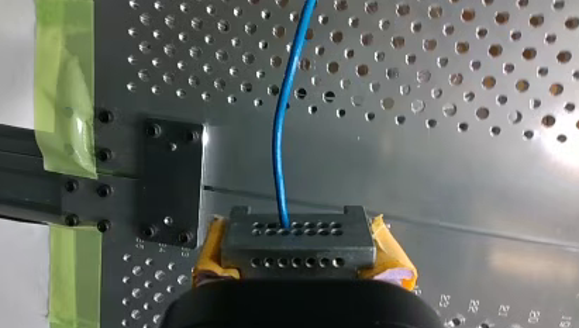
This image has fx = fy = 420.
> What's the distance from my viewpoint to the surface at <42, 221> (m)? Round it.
0.37 metres
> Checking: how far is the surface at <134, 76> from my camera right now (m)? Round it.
0.32 metres
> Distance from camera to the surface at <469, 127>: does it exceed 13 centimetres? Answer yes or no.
Yes
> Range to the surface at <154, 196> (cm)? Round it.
33 centimetres
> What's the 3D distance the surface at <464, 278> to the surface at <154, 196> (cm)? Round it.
24 centimetres
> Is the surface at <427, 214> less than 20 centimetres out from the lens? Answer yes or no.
No
